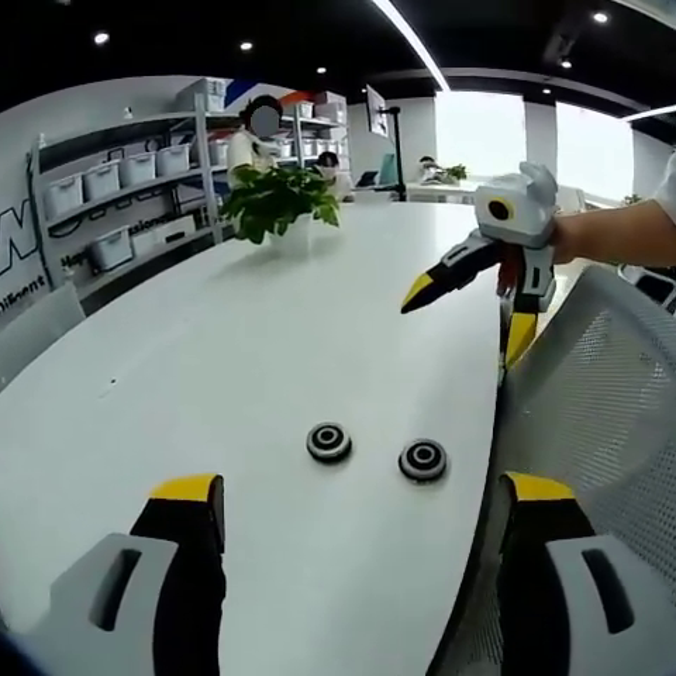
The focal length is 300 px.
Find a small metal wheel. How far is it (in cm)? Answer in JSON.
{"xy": [328, 442], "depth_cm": 27.0}
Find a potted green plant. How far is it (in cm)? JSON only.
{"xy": [275, 203], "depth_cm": 73.5}
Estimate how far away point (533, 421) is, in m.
0.28
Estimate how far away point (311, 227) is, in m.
1.23
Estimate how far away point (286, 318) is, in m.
0.53
